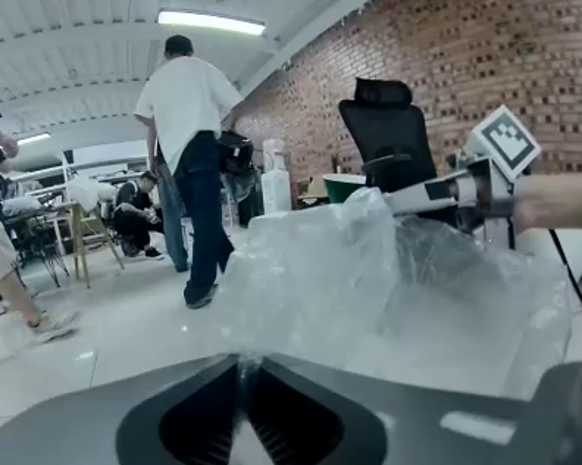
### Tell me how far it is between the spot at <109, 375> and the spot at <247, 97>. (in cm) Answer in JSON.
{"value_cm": 453.1}

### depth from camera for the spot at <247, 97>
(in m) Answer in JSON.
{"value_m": 3.845}

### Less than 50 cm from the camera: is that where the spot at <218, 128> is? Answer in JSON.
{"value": false}

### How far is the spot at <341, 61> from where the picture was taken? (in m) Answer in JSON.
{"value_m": 2.201}

